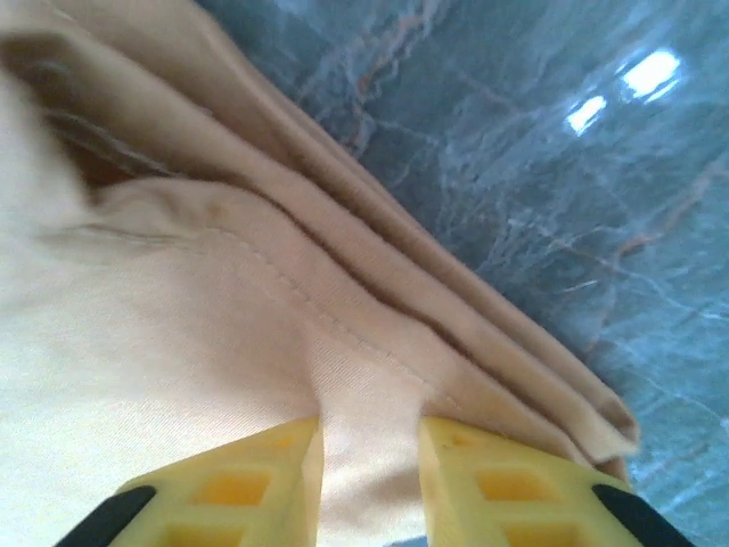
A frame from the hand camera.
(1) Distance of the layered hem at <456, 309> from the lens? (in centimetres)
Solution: 7.3 cm
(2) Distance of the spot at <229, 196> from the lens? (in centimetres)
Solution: 6.5 cm
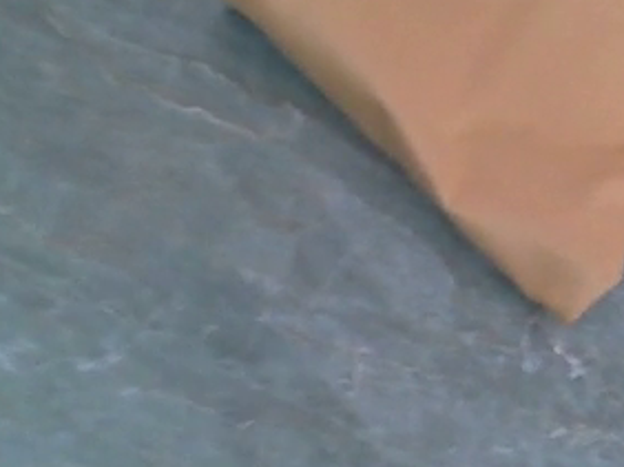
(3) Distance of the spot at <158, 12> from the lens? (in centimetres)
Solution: 39.8 cm
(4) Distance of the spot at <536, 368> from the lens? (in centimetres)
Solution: 39.2 cm
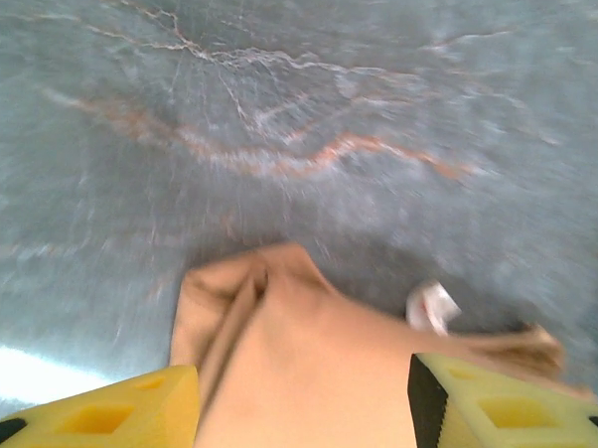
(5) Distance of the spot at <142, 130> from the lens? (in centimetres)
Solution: 13.0 cm
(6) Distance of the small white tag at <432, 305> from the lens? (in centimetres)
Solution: 19.1 cm
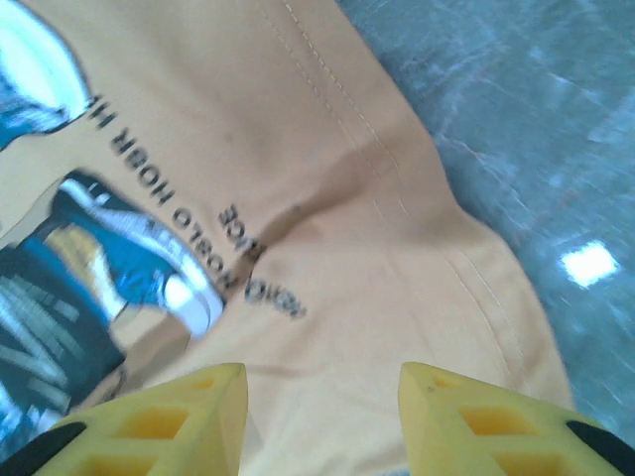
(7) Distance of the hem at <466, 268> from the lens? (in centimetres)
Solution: 12.8 cm
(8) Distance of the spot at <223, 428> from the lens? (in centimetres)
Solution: 7.3 cm
